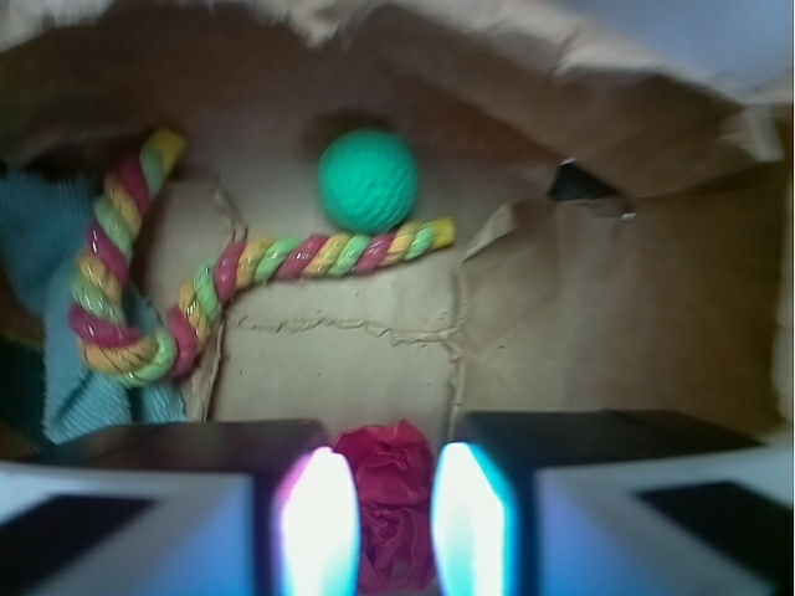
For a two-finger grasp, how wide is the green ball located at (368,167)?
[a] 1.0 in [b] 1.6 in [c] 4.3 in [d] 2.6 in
[b]

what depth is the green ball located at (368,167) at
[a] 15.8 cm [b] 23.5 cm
[a]

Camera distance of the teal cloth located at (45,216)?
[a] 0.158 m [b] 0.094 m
[a]

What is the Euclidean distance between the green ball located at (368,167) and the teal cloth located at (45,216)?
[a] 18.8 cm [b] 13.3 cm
[b]

